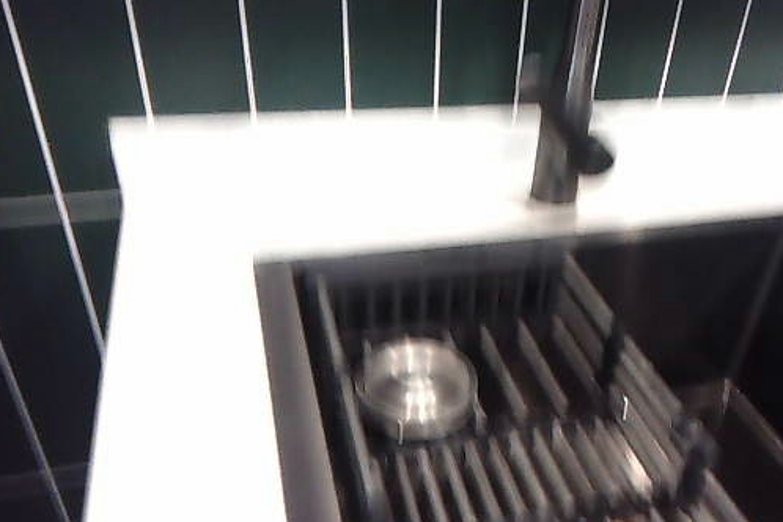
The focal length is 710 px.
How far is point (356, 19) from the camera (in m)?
0.576
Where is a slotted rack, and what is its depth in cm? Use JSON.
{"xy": [571, 442], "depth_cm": 49.3}
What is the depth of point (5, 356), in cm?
62.6
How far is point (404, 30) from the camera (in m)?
0.594
